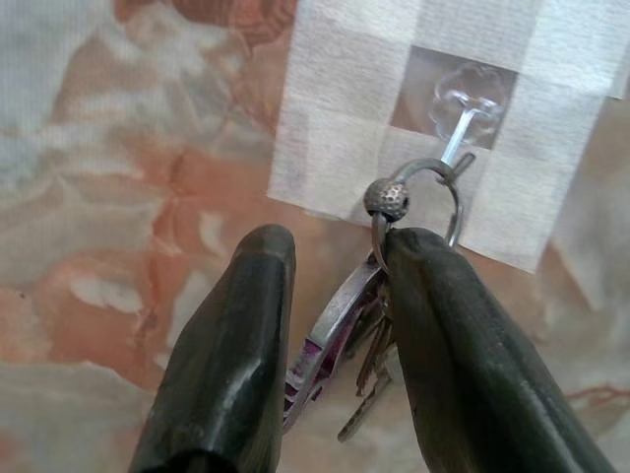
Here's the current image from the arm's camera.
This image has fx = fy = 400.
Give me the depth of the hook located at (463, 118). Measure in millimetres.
129 millimetres from the camera.
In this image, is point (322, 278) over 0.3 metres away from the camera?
No.
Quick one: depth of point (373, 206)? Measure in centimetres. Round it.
Somewhere near 12 centimetres.
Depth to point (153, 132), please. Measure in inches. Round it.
The depth is 5 inches.
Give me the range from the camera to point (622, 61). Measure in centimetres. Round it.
About 12 centimetres.
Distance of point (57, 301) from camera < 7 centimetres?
No.
